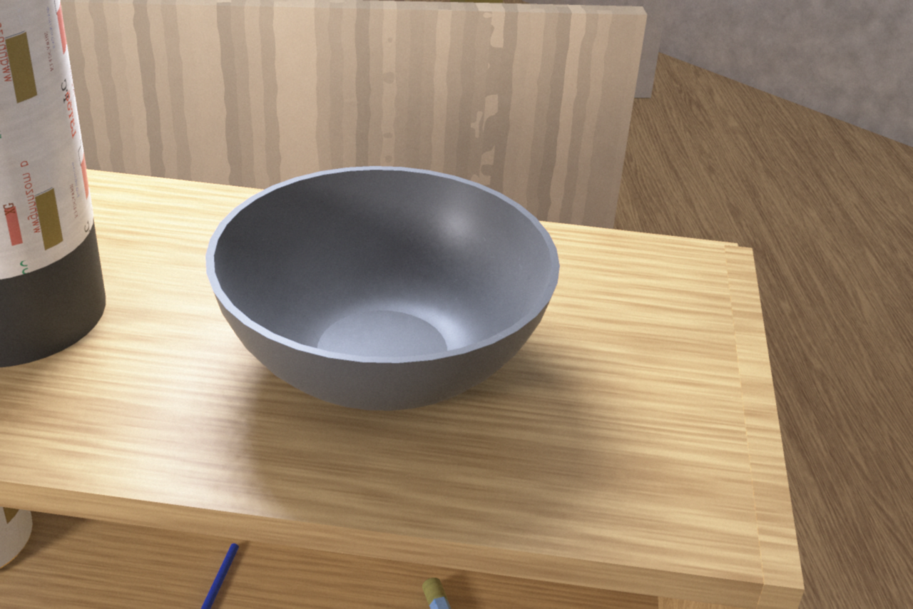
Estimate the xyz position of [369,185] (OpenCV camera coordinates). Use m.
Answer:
(-0.036, -0.050, 0.474)

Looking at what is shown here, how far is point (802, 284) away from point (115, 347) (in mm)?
2692

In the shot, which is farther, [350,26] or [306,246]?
[350,26]

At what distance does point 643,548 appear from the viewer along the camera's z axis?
0.38 metres

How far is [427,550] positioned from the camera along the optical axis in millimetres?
378

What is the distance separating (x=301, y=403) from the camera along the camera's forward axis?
0.43m

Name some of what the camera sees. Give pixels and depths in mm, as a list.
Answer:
- bowl (381, 283): 477 mm

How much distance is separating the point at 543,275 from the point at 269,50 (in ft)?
2.15

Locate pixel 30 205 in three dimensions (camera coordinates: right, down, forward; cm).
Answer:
(-15.1, -3.5, 40.3)

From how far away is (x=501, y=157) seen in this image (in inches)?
43.26

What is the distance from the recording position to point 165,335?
455 millimetres

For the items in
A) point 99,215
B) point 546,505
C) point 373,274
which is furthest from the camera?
point 99,215

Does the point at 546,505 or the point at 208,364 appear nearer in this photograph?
the point at 546,505

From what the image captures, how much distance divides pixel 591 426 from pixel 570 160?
71.0 centimetres

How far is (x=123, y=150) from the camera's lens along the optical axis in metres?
1.06

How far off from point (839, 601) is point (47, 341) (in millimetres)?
1942

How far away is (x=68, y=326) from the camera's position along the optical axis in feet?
1.45

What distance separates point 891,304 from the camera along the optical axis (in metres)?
2.88
